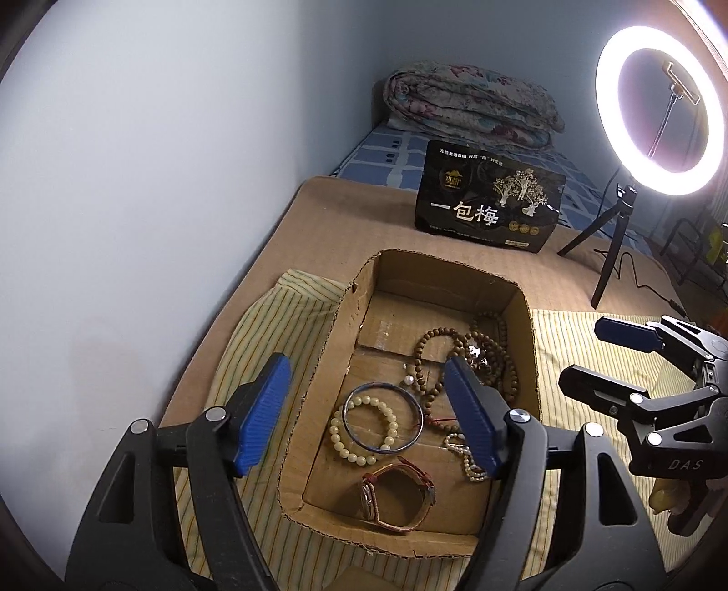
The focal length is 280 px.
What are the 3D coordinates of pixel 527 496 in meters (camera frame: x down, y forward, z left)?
(0.048, 0.042, -0.037)

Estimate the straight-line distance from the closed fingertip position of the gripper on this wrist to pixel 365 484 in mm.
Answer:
111

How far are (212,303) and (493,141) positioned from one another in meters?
1.099

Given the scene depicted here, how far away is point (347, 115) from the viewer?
65.9 cm

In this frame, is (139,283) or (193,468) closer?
(193,468)

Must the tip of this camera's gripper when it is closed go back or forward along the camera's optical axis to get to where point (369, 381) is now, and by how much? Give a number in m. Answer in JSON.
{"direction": "forward", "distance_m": 0.119}

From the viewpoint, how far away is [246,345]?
26.4 centimetres

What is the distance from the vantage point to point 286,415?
0.733ft

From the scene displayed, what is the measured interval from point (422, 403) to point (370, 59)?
982 millimetres

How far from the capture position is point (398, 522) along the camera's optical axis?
158mm

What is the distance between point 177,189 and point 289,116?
10.08 inches

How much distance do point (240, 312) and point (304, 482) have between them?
0.201 meters

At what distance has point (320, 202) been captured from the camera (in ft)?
1.554

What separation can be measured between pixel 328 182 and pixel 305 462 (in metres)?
0.472

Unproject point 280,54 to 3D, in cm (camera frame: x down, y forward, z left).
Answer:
(-34.1, 29.2, 12.3)

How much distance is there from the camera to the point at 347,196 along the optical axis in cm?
49.4

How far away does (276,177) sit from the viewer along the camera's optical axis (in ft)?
1.330

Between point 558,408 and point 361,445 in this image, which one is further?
point 558,408

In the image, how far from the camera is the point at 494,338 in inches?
11.12

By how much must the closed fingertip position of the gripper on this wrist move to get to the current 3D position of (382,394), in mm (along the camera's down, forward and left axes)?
(63, 110, -16)

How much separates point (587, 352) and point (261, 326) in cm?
40.8

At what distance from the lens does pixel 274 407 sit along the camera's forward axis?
0.093m

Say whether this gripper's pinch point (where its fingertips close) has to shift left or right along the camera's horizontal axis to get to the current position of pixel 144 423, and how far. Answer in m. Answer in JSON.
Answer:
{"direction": "left", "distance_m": 0.072}

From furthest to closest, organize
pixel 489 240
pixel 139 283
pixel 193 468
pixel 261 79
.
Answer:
pixel 489 240 → pixel 261 79 → pixel 139 283 → pixel 193 468

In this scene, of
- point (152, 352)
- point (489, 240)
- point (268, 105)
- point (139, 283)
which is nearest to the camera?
point (139, 283)

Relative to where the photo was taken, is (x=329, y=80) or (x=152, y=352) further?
(x=329, y=80)

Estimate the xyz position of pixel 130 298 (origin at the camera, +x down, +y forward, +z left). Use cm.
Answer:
(1.0, 18.2, 20.6)
